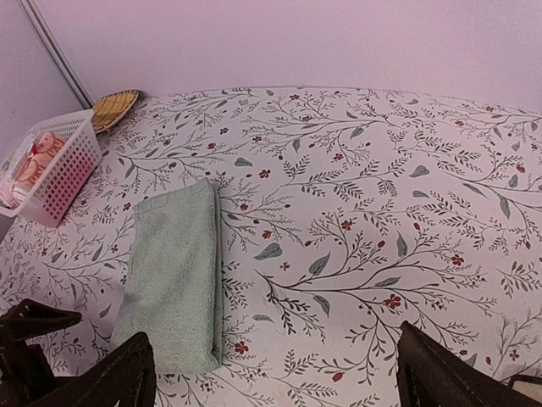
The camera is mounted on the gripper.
The camera sees the green towel @ (173, 272) at a depth of 12.6in.
In the real scene, the point at (487, 330) and the basket @ (63, 170) are separated by 26.3in, point to point.
The image puts the basket @ (63, 170) at a depth of 17.1in.
The point at (383, 274) is at a depth of 11.3in.
Of the two, the point at (487, 330) and the point at (378, 213), the one nearest the camera is the point at (487, 330).
